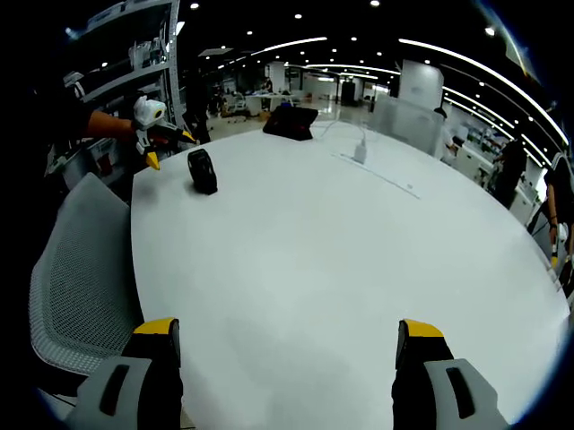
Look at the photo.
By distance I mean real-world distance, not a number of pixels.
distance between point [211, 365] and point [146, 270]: 17.7 cm
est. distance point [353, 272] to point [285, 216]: 14.5 cm
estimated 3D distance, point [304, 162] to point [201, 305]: 41.0 cm
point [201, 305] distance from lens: 19.8 cm
